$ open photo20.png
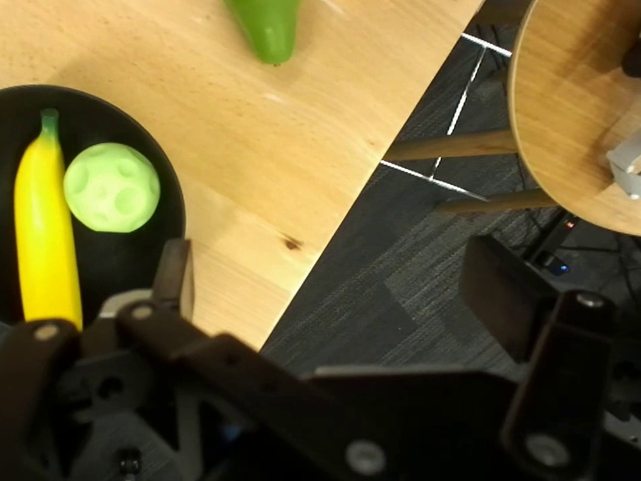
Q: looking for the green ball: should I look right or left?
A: Left.
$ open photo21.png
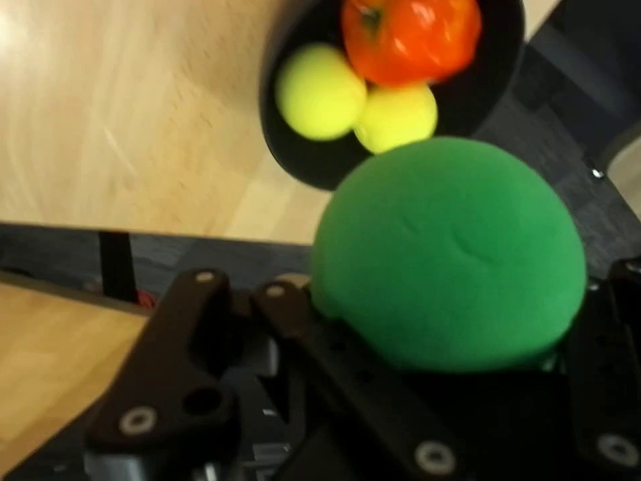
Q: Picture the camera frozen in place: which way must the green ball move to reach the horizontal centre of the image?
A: Left.
